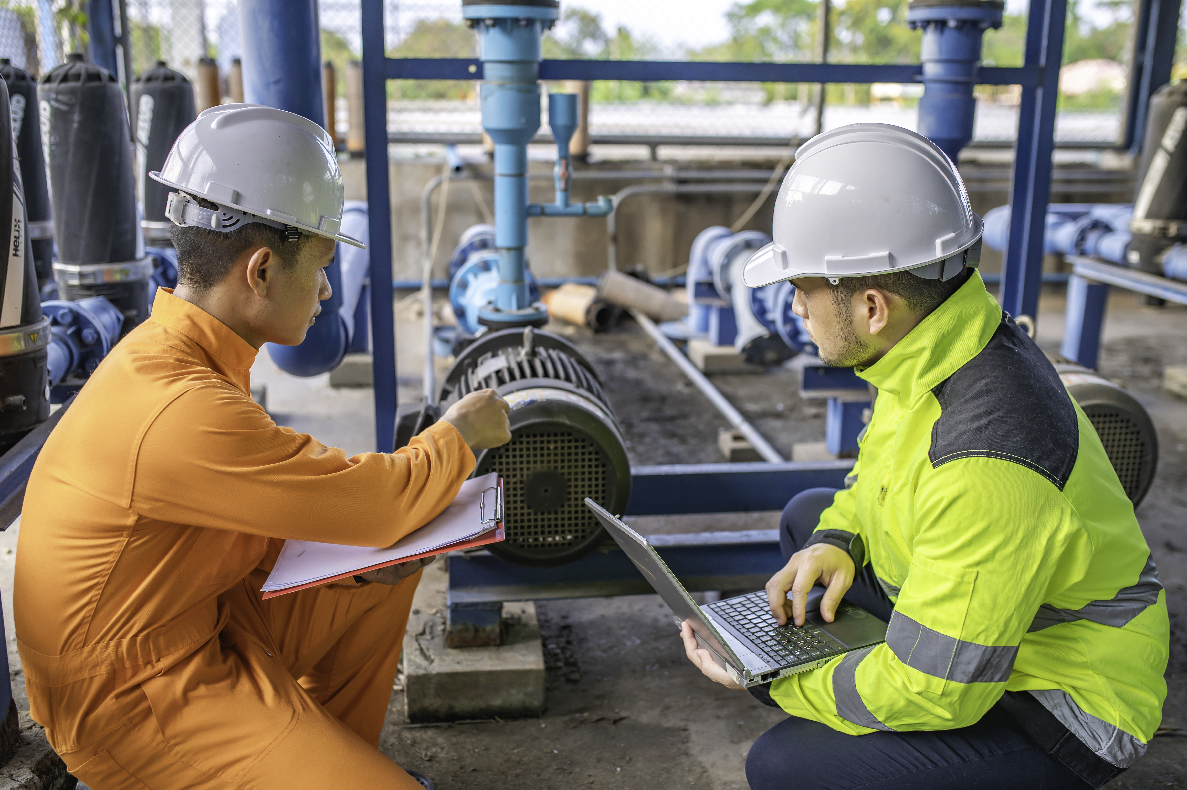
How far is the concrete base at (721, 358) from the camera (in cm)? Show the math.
Edge pixels: (687, 351), (763, 370)
Physical size ~ 34.5 cm
Apparent size = sqrt((763 - 687)**2 + (370 - 351)**2) = 78 px
Focal length ~ 1150 px
Depth = focal length * physical size / apparent size = 1150 * 34.5 / 78 = 508.7 cm
